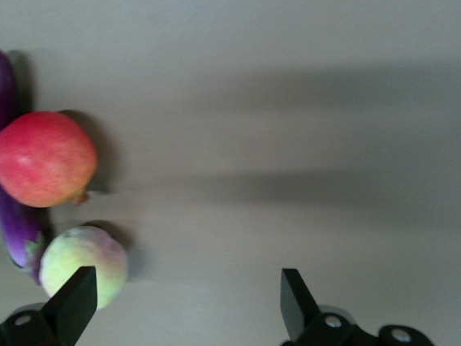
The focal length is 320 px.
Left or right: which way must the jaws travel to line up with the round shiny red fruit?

I'd say left.

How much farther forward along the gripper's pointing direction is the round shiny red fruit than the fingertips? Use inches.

It's 3.2 inches.

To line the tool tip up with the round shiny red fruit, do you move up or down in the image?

Go up.

